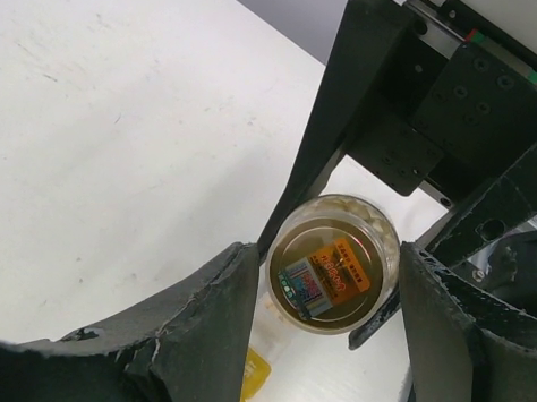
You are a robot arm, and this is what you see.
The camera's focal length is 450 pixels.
(1) How far does the printed label at (324, 279) sit from the gripper fingertips? [centimeters]
Solution: I'd put it at 1.1 cm.
